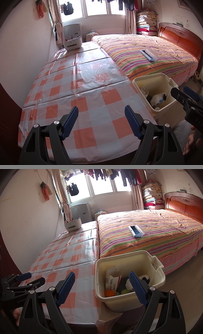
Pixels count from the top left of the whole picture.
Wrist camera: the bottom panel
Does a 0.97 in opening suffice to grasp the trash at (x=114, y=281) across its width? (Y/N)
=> N.
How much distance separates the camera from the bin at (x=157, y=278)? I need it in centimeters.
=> Approximately 20.6 cm.
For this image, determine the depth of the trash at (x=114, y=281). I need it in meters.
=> Approximately 0.300 m.
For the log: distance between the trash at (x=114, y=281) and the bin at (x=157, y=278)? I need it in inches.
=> Approximately 6.7 in.
